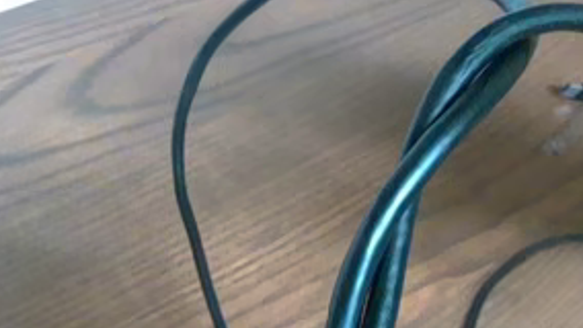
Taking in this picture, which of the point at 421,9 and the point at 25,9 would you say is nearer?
the point at 25,9

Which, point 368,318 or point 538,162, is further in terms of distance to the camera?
point 538,162

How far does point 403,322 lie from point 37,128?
0.851ft

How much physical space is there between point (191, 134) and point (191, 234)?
0.077 meters

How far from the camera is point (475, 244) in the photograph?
16.38 inches

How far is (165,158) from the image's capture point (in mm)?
432

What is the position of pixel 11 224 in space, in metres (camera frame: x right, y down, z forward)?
(-0.162, 0.036, 0.394)

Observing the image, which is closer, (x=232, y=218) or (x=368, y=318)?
(x=368, y=318)

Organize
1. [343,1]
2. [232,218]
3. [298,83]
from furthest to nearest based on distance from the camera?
[343,1] > [298,83] > [232,218]

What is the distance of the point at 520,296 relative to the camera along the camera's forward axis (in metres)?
0.397

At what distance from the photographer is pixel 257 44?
503mm

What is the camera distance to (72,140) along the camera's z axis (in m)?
0.434

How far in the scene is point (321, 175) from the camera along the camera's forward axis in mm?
436

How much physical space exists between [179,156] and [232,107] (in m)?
0.055

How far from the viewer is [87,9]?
50.7 centimetres

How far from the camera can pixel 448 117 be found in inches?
3.72

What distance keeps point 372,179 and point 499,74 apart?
1.129 ft

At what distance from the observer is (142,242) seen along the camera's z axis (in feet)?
1.294

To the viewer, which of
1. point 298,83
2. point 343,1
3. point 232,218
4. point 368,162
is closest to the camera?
point 232,218

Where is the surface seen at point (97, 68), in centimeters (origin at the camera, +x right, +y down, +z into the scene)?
(-13.2, -6.4, 47.3)

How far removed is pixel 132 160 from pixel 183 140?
0.036 m

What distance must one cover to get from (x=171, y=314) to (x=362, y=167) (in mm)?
159

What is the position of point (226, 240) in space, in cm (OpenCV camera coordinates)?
(-3.8, 4.7, 40.1)
